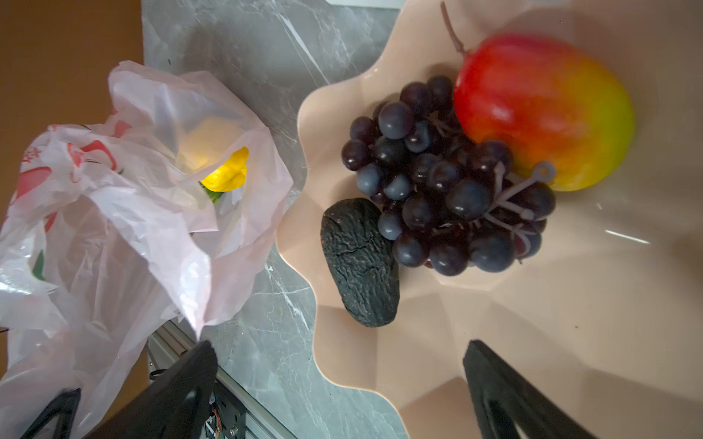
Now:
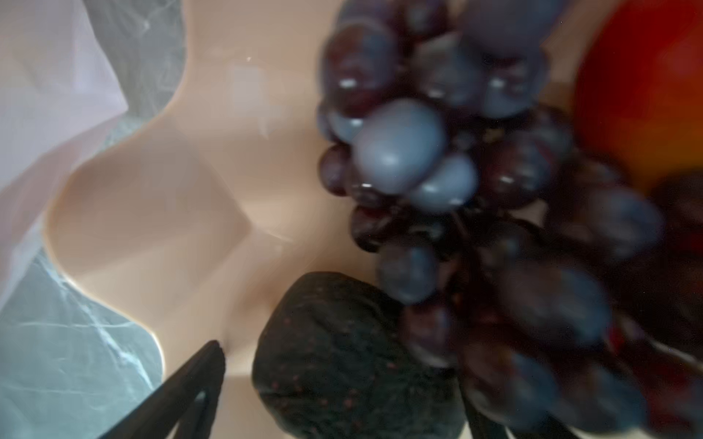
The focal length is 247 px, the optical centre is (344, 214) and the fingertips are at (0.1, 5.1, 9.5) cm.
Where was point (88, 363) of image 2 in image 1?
[280, 314]
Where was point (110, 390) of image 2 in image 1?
[290, 330]
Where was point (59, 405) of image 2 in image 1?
[269, 339]
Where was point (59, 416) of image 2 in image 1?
[269, 345]
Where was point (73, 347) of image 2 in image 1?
[274, 305]
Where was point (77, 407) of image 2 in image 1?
[277, 340]
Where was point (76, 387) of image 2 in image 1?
[276, 328]
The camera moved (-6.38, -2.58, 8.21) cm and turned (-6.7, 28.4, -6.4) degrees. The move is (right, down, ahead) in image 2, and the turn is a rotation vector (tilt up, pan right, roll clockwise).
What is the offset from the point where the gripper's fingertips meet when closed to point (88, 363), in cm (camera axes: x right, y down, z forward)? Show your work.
Match in image 1: (280, 314)
Lens distortion: small
With the camera's turn undone = (280, 314) rotated by (6.7, -28.4, 6.4) degrees = (108, 290)
Shift in y = 290 - 363 = -73 px
Pixels from centre = 290 - 214 = 76 px
Depth = (focal length * move down - pixels from centre * move ahead) / shift = (247 * (-2.58) - 76 * 8.21) / (-73) = (-637.26 - 623.96) / (-73) = -1261.22 / (-73) = 17.3 cm
Right of the camera ≈ -17.9 cm
Down from the camera ≈ 9.8 cm
Offset = (right, down, depth) - fingertips = (-17.9, 9.8, 17.3) - (0.1, 5.1, 9.5) = (-18.0, 4.7, 7.8) cm
Would closing now pinch that exact spot? no
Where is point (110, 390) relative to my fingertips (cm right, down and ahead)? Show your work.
Match in image 1: (290, 330)
Lens distortion: small
With the camera's turn undone = (290, 330) rotated by (6.7, -28.4, 6.4) degrees = (123, 308)
Shift in y = 308 - 390 = -82 px
Pixels from centre = 308 - 214 = 94 px
Depth = (focal length * move down - pixels from centre * move ahead) / shift = (247 * (-2.58) - 94 * 8.21) / (-82) = (-637.26 - 771.74) / (-82) = -1409 / (-82) = 17.2 cm
Right of the camera ≈ -16.3 cm
Down from the camera ≈ 11.5 cm
Offset = (right, down, depth) - fingertips = (-16.3, 11.5, 17.2) - (0.1, 5.1, 9.5) = (-16.4, 6.4, 7.7) cm
Would closing now pinch that exact spot? no
